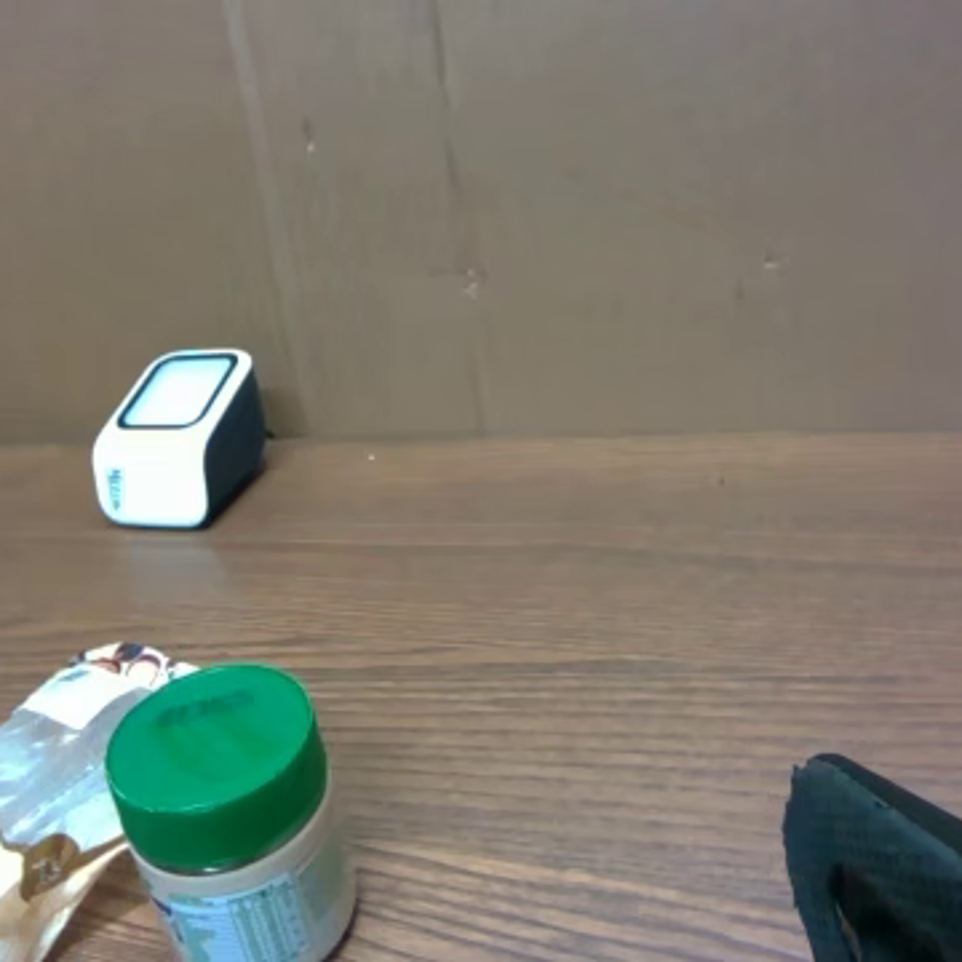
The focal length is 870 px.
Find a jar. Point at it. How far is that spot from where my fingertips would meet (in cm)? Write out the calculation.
Where the fingertips would meet: at (372, 795), depth: about 9.5 cm
Jar: at (217, 762), depth: about 25.5 cm
Ahead = object depth - fingertip depth = 25.5 - 9.5 = 16.0 cm
Right of the fingertips: about -4.6 cm
Down from the fingertips: about 4.9 cm
Straight-line distance = sqrt(ahead^2 + right^2 + down^2) = sqrt(16.0^2 + (-4.6)^2 + 4.9^2) = 17.4 cm
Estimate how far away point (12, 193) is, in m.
0.70
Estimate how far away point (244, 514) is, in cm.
59.3
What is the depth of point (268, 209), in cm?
63.2
